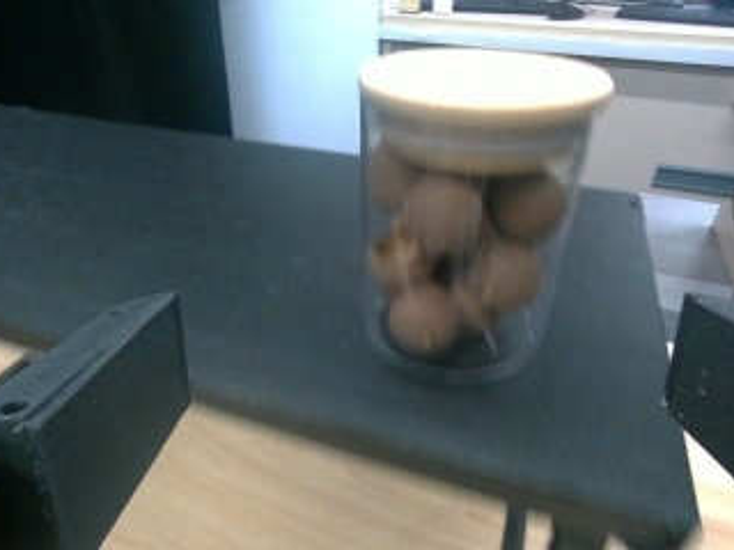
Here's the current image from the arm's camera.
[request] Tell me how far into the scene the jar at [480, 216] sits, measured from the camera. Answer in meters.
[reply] 0.137 meters
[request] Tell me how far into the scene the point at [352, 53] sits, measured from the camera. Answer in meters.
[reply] 1.542 meters
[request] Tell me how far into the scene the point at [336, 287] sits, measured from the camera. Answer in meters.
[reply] 0.213 meters
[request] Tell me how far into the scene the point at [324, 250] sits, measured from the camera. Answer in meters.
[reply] 0.239 meters
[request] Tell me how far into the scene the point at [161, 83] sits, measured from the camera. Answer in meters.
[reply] 1.480 meters
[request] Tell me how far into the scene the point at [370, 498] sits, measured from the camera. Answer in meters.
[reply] 0.343 meters
